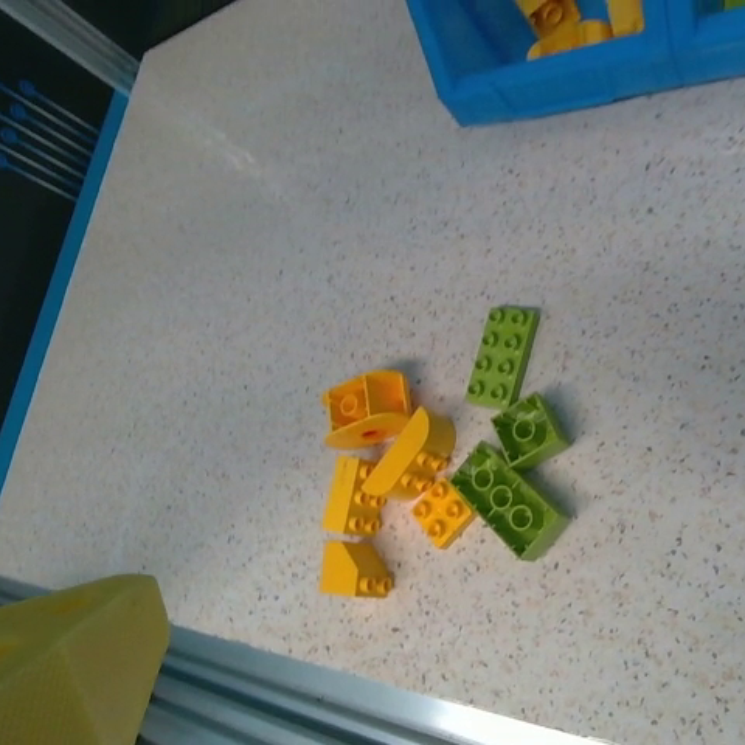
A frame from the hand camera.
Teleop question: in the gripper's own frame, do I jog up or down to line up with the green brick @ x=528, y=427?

down

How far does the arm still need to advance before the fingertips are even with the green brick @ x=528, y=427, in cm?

22.9

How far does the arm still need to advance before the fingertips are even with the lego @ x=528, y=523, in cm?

19.3

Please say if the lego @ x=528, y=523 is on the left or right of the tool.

right

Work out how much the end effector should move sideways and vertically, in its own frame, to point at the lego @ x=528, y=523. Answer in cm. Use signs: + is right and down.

[4.1, 14.4]

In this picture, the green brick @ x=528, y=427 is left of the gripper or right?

right

